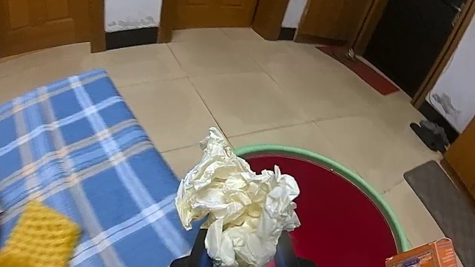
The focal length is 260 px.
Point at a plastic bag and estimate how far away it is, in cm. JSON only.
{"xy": [248, 206], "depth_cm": 11.5}
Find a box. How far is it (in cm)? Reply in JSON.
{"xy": [435, 258], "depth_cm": 13.1}
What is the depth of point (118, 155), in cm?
21.8
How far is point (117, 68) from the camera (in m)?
1.25
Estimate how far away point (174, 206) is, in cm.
19.9
